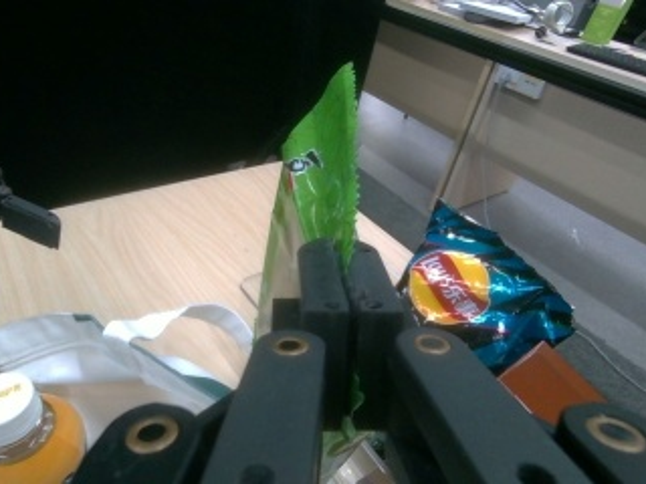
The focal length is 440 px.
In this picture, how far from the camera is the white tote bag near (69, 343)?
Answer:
Roughly 30.7 centimetres from the viewpoint.
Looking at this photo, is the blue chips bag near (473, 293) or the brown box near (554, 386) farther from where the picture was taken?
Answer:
The blue chips bag is further away.
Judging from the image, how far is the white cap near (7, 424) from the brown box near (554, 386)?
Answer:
Best guess: 25.6 centimetres.
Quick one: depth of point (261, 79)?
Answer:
I'd estimate 146.3 centimetres.
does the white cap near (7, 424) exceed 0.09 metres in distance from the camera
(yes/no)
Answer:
Yes
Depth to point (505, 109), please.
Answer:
Approximately 154.9 centimetres.
